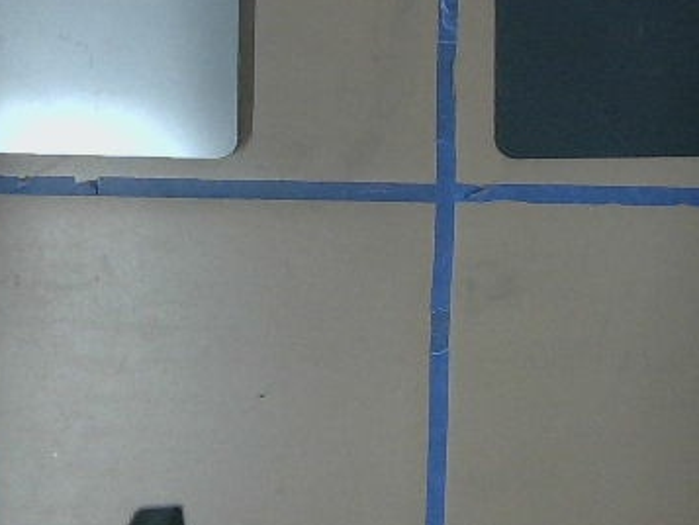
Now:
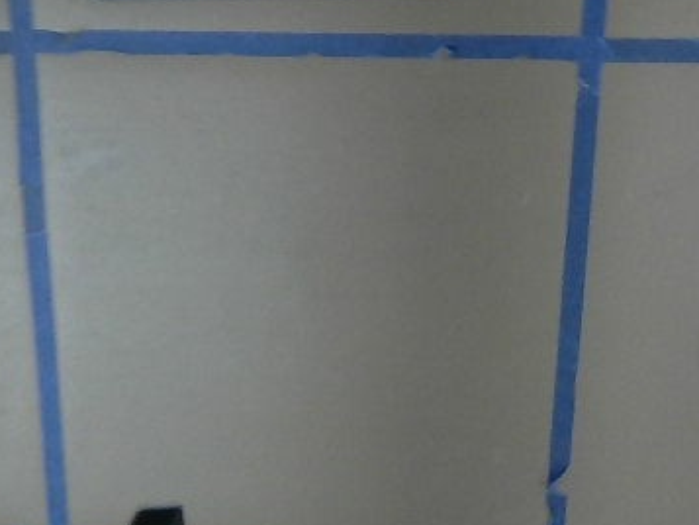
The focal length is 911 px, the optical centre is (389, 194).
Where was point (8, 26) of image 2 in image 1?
[434, 180]
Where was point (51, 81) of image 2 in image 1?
[465, 225]
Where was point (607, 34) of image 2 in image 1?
out of view
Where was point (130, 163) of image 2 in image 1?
[524, 292]
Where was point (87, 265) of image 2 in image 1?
[479, 379]
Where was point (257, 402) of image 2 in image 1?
[616, 500]
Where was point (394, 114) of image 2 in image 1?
out of view
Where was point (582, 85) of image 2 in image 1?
out of view
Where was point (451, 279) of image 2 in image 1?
out of view
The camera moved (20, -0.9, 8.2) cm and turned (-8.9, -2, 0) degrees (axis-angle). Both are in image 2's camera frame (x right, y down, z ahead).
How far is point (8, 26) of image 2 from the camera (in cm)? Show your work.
In image 1: (434, 180)
Lens distortion: small
Corrected for the turn = (434, 180) rotated by (8.9, 2, 0) degrees = (467, 37)
Shift in x = 467 - 8 = 459 px
Pixels from centre = 467 - 389 = 78 px
Depth = (focal length · move right - pixels from centre · move ahead) / shift = (911 · 20 - 78 · 8.2) / 459 = (18220 - 639.6) / 459 = 17580.4 / 459 = 38.3 cm
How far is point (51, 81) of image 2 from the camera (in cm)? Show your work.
In image 1: (465, 225)
Lens distortion: small
Corrected for the turn = (465, 225) rotated by (8.9, 2, 0) degrees = (498, 83)
Shift in x = 498 - 51 = 447 px
Pixels from centre = 498 - 389 = 109 px
Depth = (focal length · move right - pixels from centre · move ahead) / shift = (911 · 20 - 109 · 8.2) / 447 = (18220 - 893.8) / 447 = 17326.2 / 447 = 38.8 cm
